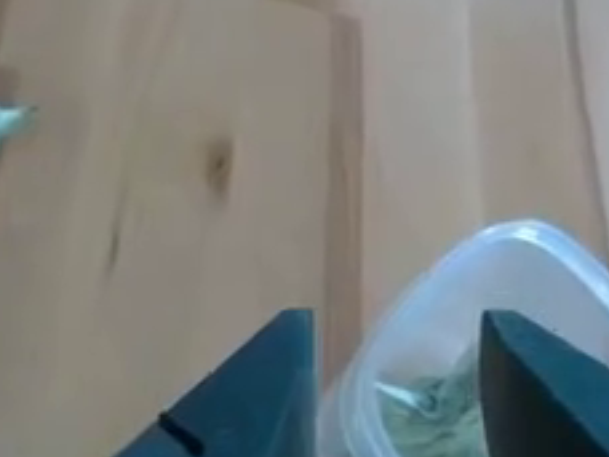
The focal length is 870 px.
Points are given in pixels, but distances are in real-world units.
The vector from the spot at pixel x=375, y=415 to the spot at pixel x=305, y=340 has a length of 4.1 inches.
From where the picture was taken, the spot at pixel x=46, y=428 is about 8.6 inches away.
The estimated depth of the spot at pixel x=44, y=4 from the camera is 10.3 inches.
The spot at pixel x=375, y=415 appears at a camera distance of 7.7 inches.
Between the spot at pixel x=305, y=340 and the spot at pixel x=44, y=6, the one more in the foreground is the spot at pixel x=305, y=340.
